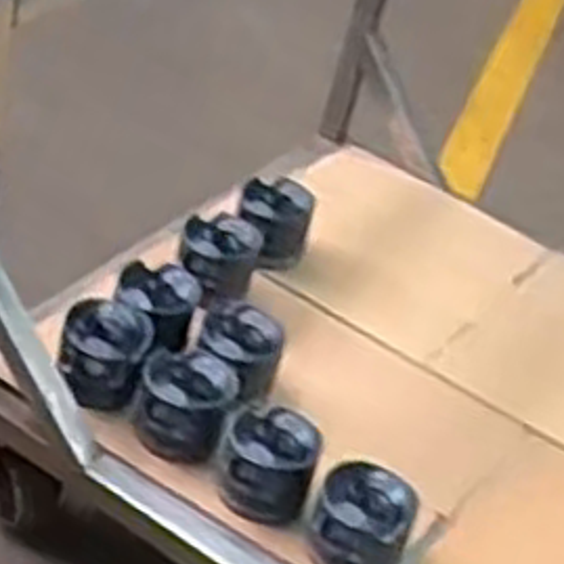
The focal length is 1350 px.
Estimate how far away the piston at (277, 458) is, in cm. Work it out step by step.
Edge pixels: (271, 405), (271, 526)
Actual size ≈ 11.6 cm
Apparent size = 526 - 405 = 121 px
Depth = focal length * actual size / apparent size = 1350 * 11.6 / 121 = 129.4 cm
